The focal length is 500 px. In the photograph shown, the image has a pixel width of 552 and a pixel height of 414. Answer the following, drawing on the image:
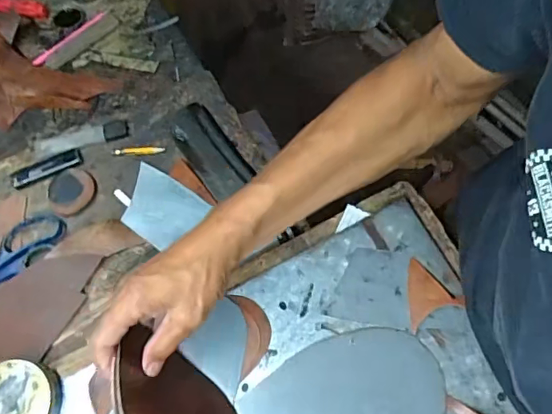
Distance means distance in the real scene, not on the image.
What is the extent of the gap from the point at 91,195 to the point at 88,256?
0.237 ft

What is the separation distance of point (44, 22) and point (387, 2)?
3.851 ft

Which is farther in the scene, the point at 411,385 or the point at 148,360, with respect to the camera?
the point at 411,385

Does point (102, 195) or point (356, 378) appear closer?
point (356, 378)

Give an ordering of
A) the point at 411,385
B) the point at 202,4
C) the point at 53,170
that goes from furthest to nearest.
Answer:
the point at 202,4 > the point at 53,170 > the point at 411,385

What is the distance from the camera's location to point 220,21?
2025mm

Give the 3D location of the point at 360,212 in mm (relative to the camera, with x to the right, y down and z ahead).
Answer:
(88, 5, 522)

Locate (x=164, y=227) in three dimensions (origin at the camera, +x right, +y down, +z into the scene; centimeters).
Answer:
(-12.1, 2.2, 54.3)

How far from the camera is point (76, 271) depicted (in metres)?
0.540

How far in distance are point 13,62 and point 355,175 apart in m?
0.507

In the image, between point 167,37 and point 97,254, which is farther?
point 167,37

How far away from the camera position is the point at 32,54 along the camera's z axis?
2.270ft

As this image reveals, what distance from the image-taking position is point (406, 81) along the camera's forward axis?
38.0cm

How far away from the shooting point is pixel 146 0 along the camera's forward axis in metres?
0.718

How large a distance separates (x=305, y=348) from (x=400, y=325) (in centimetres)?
9.3

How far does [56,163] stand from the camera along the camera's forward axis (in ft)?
1.943

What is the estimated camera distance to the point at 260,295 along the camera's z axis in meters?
0.503

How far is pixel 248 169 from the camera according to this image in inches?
22.84

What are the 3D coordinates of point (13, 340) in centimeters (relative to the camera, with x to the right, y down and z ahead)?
(-27.3, 13.9, 52.2)

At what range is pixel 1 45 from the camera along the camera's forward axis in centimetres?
66.7

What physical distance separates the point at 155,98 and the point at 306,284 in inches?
12.42

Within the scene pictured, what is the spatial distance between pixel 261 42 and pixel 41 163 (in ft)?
4.332

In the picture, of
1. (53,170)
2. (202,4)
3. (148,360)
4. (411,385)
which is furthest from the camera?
(202,4)
